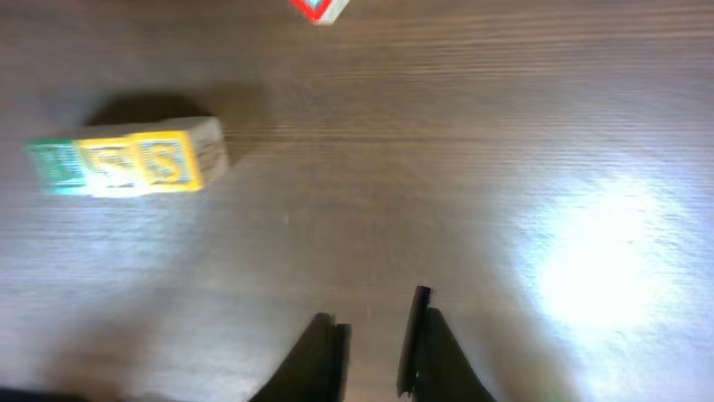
Out of the surface at (482,47) and the surface at (103,76), closest to the camera is the surface at (482,47).
The Euclidean distance from the surface at (552,381) to the surface at (250,324) measures 20.8cm.
The photo places the surface at (470,274) at a depth of 21.0cm.
